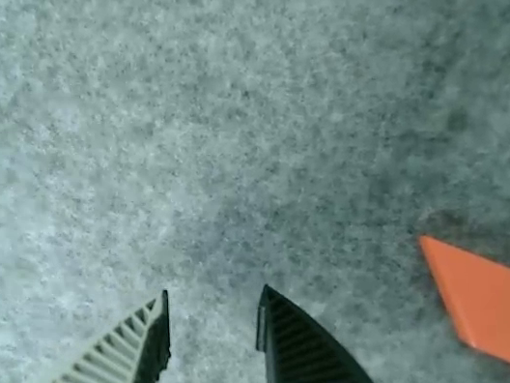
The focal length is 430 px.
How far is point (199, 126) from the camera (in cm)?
13.8
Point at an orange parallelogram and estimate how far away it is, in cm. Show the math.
Pixel: (484, 305)
Endpoints: (459, 337), (490, 259)
Size in the image = √((490 - 459)² + (337 - 259)²) = 84 px
Real size ≈ 2.5 cm
Distance from the camera = focal length × real size / size in the image = 430 × 2.5 / 84 = 12.8 cm
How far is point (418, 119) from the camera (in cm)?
13.0
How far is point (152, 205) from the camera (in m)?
0.14
